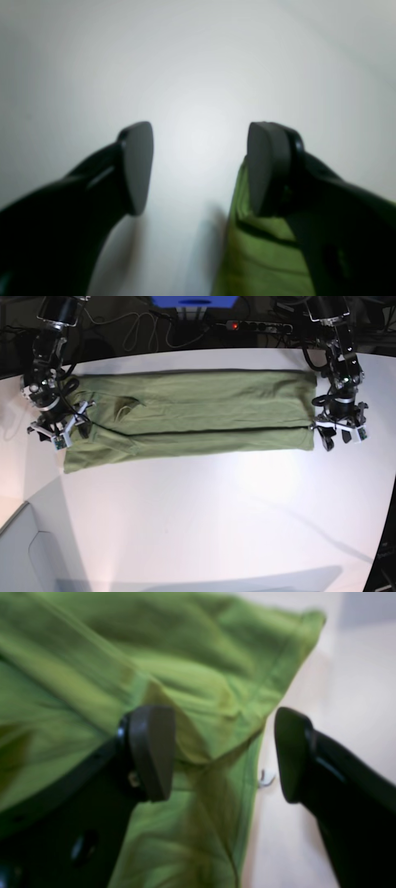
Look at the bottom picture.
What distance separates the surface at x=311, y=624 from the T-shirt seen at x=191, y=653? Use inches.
About 3.1 in apart.
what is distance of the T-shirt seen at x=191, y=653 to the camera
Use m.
That's 0.148 m.
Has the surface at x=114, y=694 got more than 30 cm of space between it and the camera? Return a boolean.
false
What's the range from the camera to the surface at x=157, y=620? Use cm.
Somewhere near 14.0 cm.
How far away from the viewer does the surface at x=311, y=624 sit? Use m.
It's 0.133 m away.
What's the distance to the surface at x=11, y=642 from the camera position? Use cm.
That's 13.2 cm.
